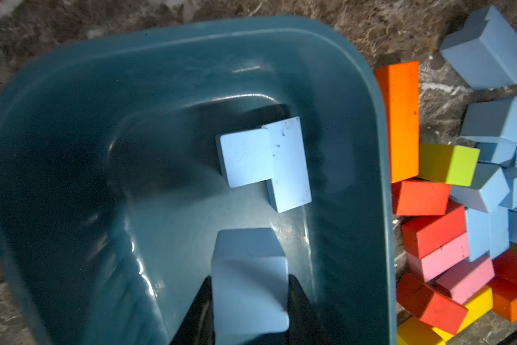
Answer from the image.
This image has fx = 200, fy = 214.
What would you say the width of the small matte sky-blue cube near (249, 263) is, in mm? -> Roughly 30 mm
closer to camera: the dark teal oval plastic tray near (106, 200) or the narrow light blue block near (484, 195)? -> The dark teal oval plastic tray
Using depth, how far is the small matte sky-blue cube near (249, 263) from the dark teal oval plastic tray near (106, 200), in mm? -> Roughly 103 mm
